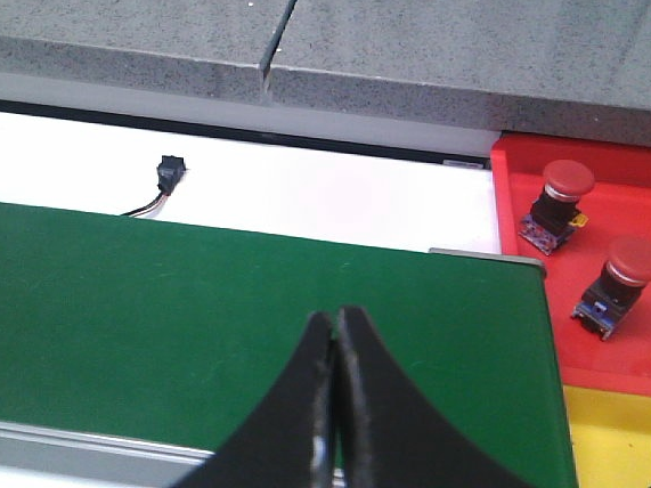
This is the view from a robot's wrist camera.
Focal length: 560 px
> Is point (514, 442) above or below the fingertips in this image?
below
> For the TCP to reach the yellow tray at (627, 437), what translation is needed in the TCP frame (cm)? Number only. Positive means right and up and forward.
[18.8, -20.2, 19.4]
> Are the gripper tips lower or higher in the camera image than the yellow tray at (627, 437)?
higher
